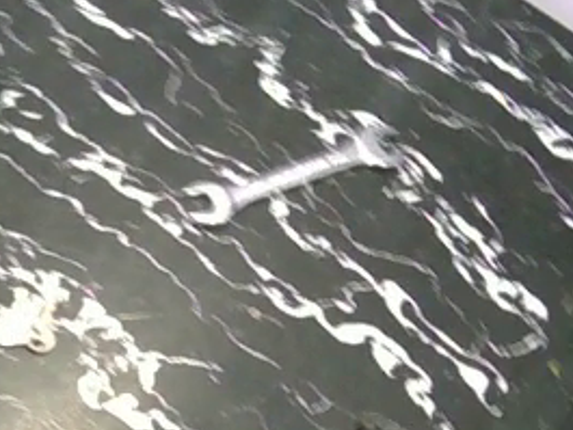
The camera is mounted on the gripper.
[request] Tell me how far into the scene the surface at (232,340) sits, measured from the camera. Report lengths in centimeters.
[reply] 61.0cm.
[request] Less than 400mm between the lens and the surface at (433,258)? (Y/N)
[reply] N.
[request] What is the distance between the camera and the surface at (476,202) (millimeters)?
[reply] 737mm.
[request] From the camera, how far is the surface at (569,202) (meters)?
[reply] 0.765m.
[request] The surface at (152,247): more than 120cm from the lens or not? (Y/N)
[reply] N.
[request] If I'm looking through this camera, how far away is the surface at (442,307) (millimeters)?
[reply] 677mm.
